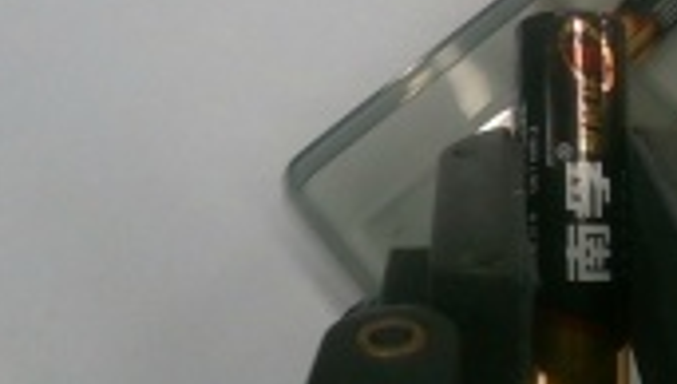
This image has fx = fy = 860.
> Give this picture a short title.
Battery at the Gripper
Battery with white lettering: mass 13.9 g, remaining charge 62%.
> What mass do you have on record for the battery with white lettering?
Its recorded mass is 13.9 g.
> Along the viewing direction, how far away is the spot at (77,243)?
22.1 cm
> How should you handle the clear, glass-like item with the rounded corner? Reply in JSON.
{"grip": "gentle but secure", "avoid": ["knocking the edges", "dropping it"], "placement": "lower it slowly onto a flat surface"}
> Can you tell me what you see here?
A black and copper battery with white lettering is by the dark gripper parts, with a clear, round-cornered item behind it on a pale surface.
